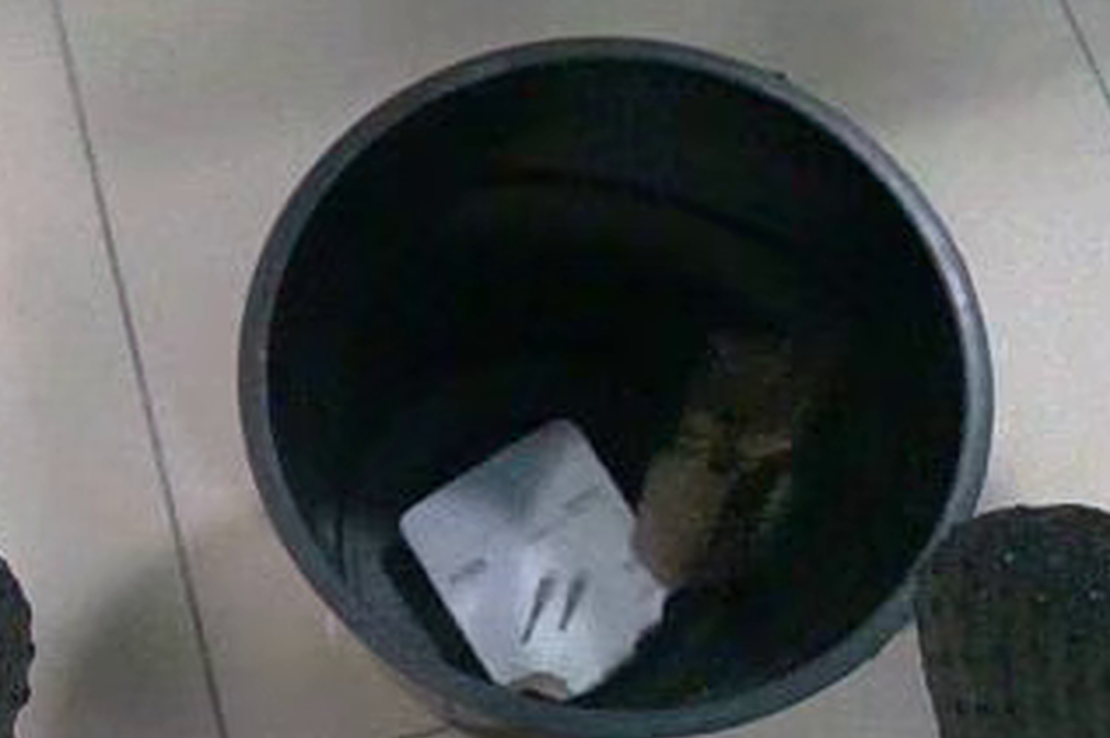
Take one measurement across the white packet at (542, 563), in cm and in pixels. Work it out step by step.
True size ≈ 12.0 cm
Opposite edges: (480, 461), (611, 676)
Apparent size = sqrt((611 - 480)^2 + (676 - 461)^2) = 252 px
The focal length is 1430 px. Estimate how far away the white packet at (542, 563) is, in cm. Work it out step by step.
Depth = focal length * true size / apparent size = 1430 * 12.0 / 252 = 68.1 cm
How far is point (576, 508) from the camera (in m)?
0.690
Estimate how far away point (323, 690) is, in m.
0.691
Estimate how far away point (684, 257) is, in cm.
61.0
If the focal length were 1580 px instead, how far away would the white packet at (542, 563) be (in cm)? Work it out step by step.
Depth = focal length * true size / apparent size = 1580 * 12.0 / 252 = 75.2 cm
